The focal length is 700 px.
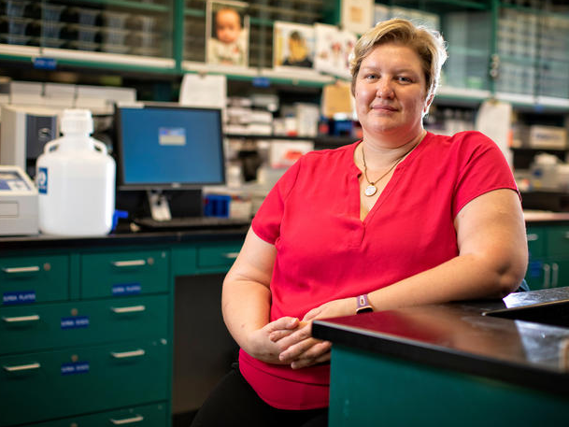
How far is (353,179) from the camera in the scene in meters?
1.67

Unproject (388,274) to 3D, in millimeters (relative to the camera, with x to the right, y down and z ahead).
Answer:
(224, 131, 1519)

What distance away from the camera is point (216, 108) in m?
3.40

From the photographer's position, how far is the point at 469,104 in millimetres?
5340

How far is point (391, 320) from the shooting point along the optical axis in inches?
44.9

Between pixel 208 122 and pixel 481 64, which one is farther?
pixel 481 64

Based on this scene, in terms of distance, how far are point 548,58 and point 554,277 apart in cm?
229

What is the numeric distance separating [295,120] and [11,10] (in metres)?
1.75

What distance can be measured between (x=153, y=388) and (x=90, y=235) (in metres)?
0.69

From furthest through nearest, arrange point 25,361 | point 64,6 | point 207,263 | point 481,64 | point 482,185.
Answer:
point 481,64 > point 64,6 > point 207,263 > point 25,361 > point 482,185

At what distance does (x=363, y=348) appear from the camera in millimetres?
1047

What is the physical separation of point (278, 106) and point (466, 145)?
10.2 feet

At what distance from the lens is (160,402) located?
287 centimetres

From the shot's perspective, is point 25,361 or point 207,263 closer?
point 25,361

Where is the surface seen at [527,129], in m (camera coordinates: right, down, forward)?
(2.01, -0.70, 5.85)

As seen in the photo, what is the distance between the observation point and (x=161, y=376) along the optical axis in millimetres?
2855

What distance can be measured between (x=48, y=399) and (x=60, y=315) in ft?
1.01

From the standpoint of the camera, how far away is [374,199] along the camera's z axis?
1.63 metres

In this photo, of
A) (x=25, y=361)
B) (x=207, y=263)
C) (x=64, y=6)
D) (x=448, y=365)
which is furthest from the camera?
(x=64, y=6)

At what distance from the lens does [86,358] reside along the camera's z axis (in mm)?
2652

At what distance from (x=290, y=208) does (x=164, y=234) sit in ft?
4.00

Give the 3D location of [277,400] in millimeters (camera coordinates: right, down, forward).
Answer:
(-16, 405, 1520)
